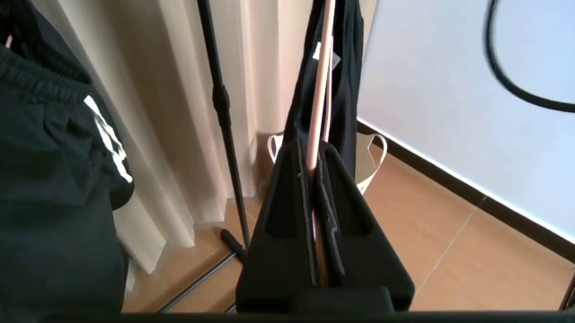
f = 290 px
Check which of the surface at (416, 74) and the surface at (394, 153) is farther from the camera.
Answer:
The surface at (394, 153), I'd say.
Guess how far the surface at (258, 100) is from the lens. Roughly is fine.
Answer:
Estimated at 1.1 m.
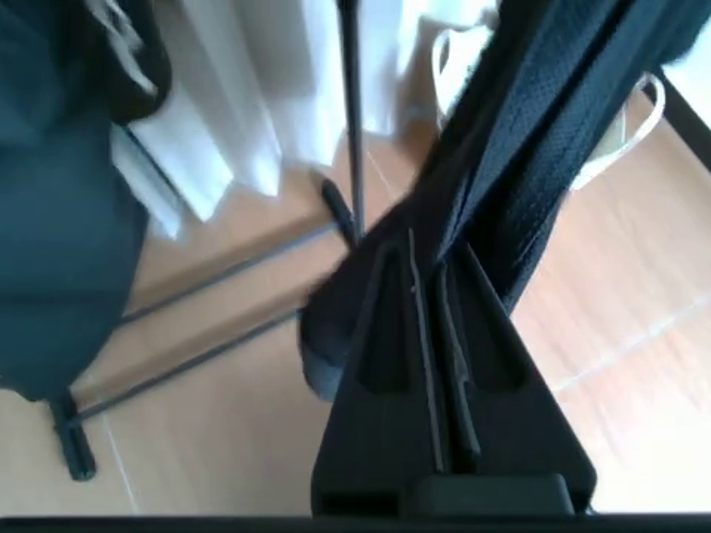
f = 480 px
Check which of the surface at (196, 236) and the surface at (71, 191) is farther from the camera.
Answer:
The surface at (196, 236), I'd say.
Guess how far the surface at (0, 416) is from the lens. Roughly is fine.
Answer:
Estimated at 1.1 m.
